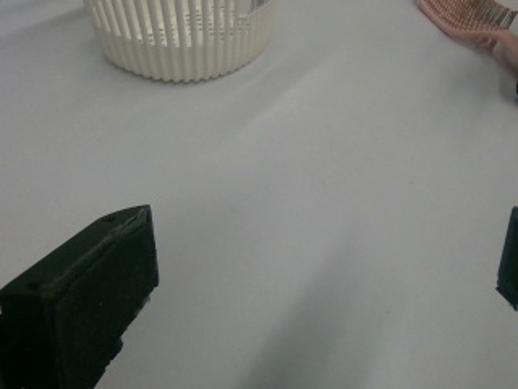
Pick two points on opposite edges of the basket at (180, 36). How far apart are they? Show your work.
True size ≈ 12.3 cm
Opposite edges: (101, 41), (267, 41)
Apparent size = 267 − 101 = 166 px
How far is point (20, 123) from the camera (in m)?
0.219
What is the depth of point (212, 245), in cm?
18.7
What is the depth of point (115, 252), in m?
0.071
